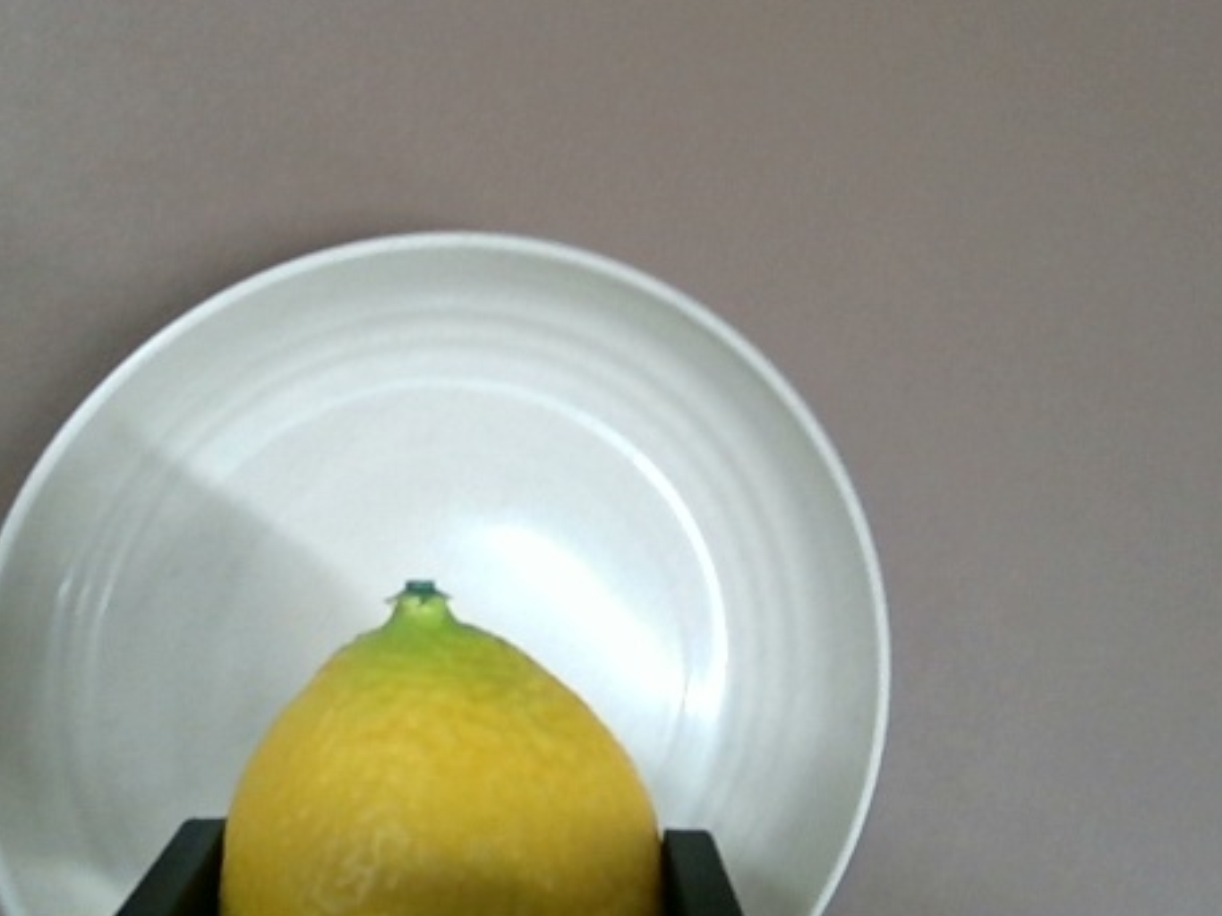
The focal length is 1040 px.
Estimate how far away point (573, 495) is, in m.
0.243
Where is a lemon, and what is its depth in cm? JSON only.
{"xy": [441, 879], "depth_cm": 11.9}
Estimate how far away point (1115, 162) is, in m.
0.282
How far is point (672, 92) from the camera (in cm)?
24.7
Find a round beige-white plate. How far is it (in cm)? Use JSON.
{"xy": [519, 423], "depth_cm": 23.7}
